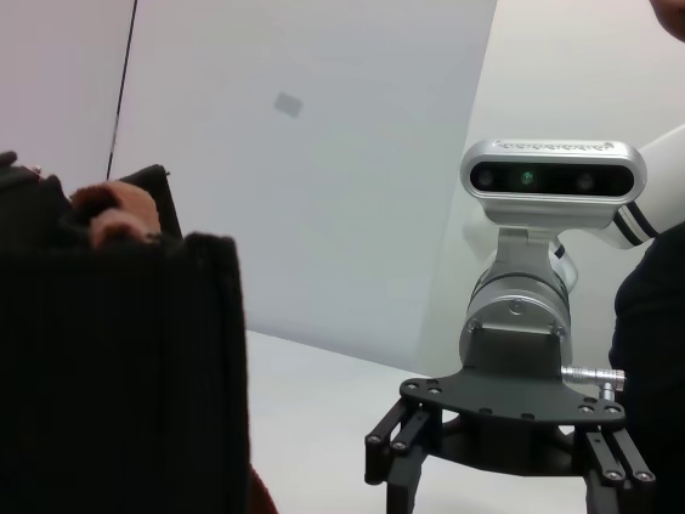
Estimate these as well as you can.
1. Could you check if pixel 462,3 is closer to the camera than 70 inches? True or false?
true
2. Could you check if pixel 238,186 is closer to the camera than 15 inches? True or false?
false
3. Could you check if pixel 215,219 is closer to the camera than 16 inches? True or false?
false
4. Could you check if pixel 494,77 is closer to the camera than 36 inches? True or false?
false
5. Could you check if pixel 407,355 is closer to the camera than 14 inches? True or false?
false
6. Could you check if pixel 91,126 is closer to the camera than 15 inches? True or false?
false
